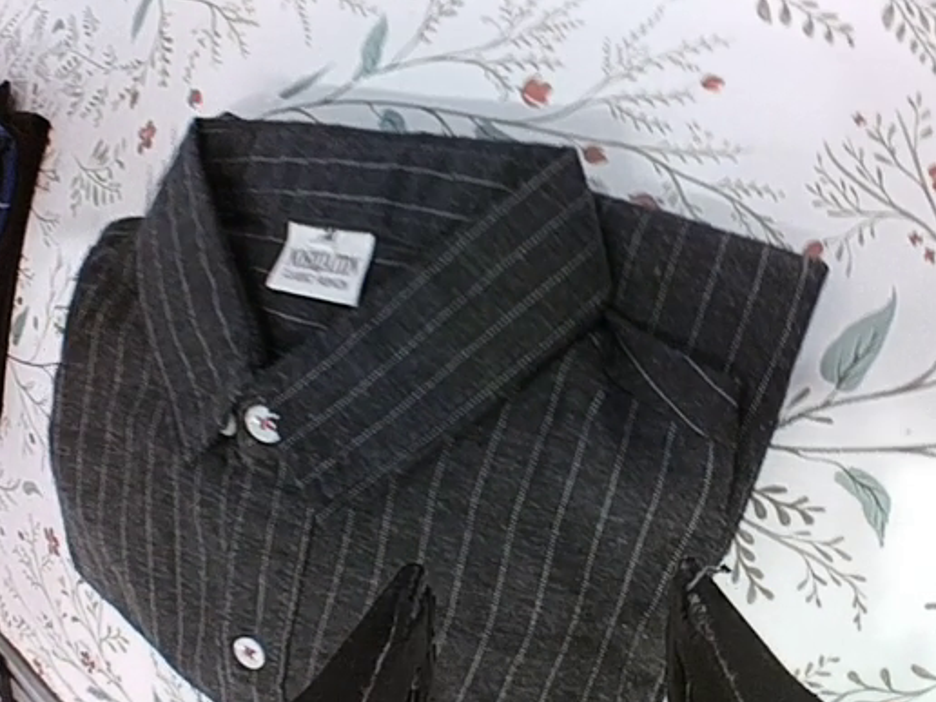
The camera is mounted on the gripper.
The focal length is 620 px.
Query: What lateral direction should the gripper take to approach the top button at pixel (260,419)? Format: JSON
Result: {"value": "left"}
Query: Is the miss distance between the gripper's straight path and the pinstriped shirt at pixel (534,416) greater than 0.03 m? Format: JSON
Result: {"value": false}
